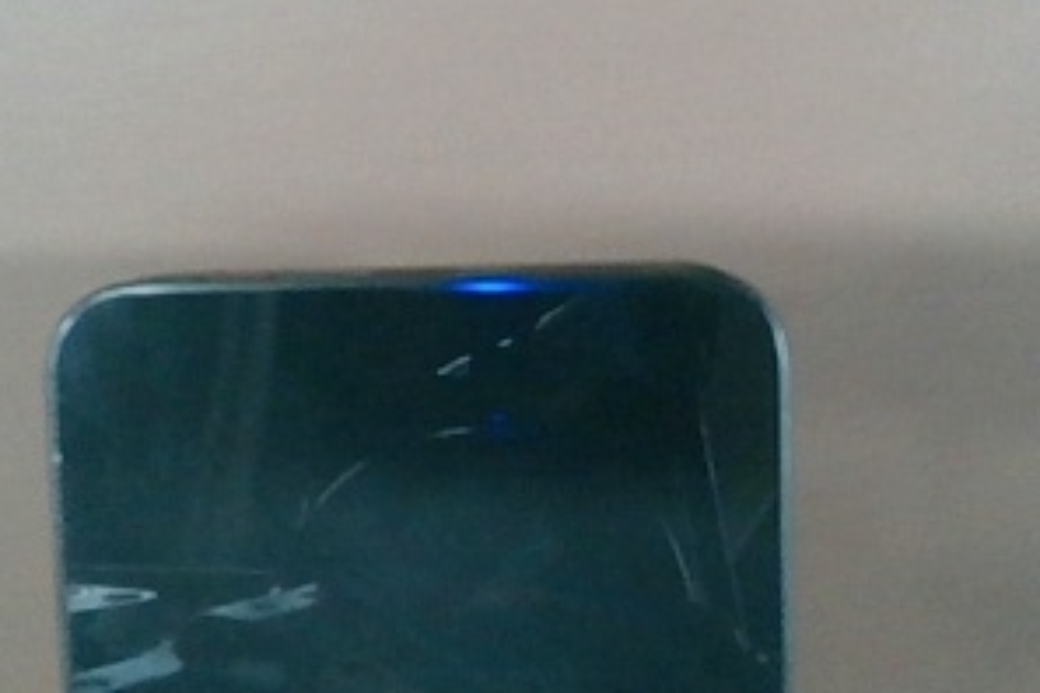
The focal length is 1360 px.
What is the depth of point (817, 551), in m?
0.235
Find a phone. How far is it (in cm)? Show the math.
Position in the image: (421, 544)
Opposite edges: (69, 682), (784, 667)
Span in the image = √((784 - 69)² + (682 - 667)²) = 715 px
Physical span ≈ 7.5 cm
Distance = focal length × physical span / span in the image = 1360 × 7.5 / 715 = 14.3 cm
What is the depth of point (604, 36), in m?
0.217
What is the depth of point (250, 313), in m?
0.139
